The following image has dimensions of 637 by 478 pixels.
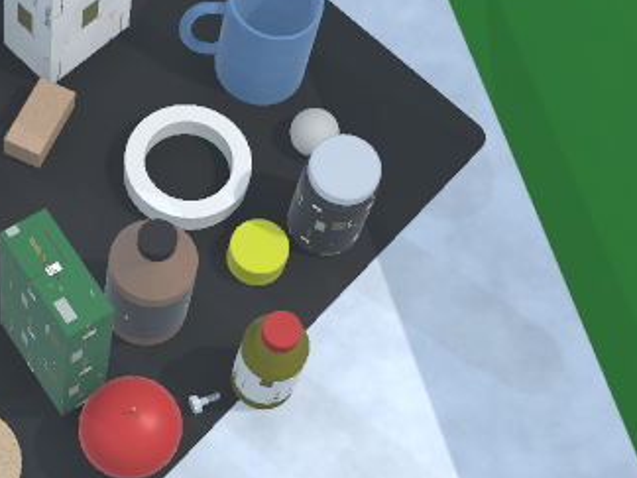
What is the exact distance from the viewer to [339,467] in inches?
52.98

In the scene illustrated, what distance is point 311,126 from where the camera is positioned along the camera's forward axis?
142.1 cm

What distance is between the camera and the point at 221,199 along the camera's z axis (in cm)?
139.8

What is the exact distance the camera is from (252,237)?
4.545 ft

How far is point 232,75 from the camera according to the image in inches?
56.75

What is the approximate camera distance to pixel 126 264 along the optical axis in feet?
4.154

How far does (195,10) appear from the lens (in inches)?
54.76
